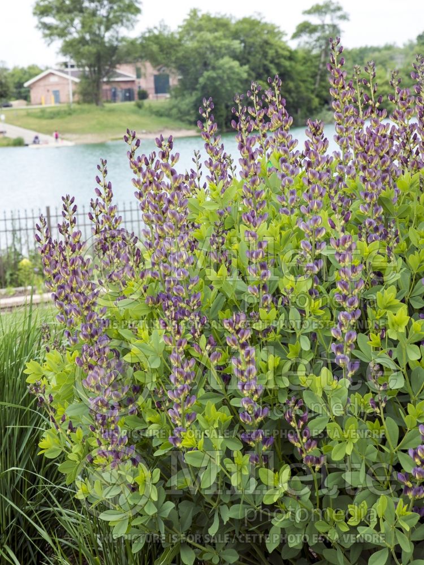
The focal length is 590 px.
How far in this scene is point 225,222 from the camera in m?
2.72

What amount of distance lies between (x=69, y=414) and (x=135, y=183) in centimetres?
103

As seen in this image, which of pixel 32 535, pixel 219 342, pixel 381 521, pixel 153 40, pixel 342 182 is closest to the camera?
pixel 381 521

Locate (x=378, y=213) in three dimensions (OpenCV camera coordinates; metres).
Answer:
(0.69, -0.29, 2.42)

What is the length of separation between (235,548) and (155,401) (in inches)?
27.9

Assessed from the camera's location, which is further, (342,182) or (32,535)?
(32,535)

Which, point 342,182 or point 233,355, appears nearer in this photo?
point 233,355

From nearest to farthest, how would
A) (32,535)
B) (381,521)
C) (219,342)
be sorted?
(381,521) → (219,342) → (32,535)

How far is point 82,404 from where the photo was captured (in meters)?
2.38

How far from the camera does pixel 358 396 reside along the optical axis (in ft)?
6.79

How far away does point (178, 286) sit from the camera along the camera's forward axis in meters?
2.14

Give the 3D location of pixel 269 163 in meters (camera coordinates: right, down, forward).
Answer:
(0.31, -0.64, 3.15)

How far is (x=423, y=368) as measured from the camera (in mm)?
2088

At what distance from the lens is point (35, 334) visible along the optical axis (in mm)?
4266

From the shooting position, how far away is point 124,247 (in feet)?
8.91

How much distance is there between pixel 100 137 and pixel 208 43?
56.1 feet

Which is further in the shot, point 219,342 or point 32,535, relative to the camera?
point 32,535

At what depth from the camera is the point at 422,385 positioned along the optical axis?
2.05 m

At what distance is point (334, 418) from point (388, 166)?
1367mm

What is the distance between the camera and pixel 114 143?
226ft

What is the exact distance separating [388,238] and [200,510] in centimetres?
136

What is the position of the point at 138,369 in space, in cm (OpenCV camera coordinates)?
(-31, 36, 246)

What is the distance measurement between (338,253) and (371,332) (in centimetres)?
32
